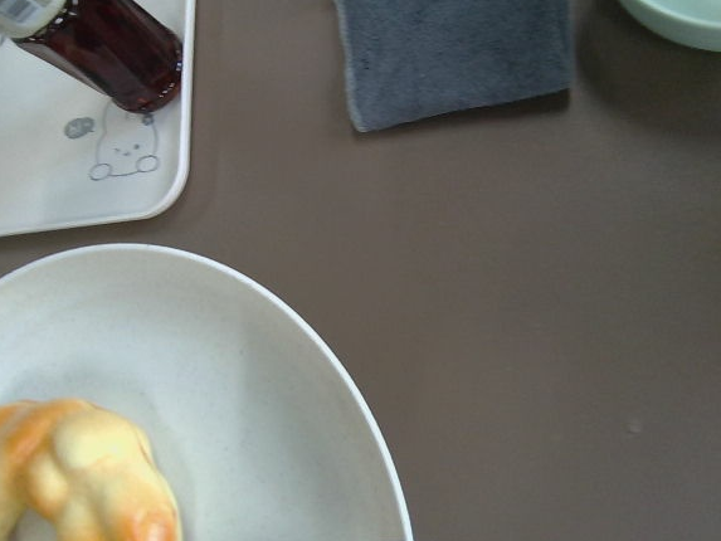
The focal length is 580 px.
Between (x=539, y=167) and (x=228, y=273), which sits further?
(x=539, y=167)

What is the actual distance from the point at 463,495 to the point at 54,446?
191mm

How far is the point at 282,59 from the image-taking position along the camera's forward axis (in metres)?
0.375

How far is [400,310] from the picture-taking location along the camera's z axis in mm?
320

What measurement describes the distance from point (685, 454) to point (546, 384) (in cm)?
6.5

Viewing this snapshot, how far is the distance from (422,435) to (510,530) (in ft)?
0.197

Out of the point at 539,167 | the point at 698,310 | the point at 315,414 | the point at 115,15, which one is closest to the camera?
the point at 315,414

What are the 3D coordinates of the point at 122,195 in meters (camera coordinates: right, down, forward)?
(-0.164, -0.052, 0.401)

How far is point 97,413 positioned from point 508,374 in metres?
0.191

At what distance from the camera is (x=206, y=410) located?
20.5 cm

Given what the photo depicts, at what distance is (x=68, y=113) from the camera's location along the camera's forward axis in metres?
0.434

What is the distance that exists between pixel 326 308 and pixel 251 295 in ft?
0.482

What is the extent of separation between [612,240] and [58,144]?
0.387 meters

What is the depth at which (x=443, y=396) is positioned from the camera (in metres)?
0.304

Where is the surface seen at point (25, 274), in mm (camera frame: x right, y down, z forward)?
(-116, 2, 201)

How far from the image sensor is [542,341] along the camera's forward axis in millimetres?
291

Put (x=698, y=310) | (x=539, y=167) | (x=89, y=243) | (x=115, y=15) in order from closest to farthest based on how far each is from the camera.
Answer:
(x=698, y=310)
(x=539, y=167)
(x=115, y=15)
(x=89, y=243)

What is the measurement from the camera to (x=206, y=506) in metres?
0.202

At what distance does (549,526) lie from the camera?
0.277 metres

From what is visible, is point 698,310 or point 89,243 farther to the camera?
point 89,243

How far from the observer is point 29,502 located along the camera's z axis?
19.0 cm

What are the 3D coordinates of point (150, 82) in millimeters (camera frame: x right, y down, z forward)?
(-136, -122, 375)

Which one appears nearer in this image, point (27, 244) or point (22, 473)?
point (22, 473)
